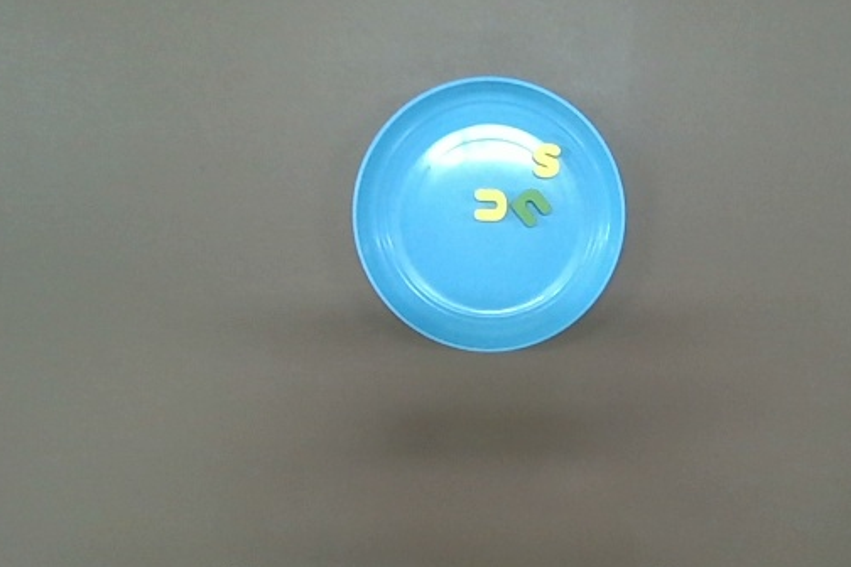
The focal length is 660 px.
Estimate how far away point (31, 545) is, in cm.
56.1
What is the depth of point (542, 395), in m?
0.529
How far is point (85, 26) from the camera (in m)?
0.465
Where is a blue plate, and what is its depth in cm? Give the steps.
Location: (492, 194)
Edge pixels: (488, 78), (488, 350)
Span in the image = 350 - 78 = 272 px
True span ~ 19.6 cm
Distance from the camera = focal length * true span / span in the image = 660 * 19.6 / 272 = 47.6 cm
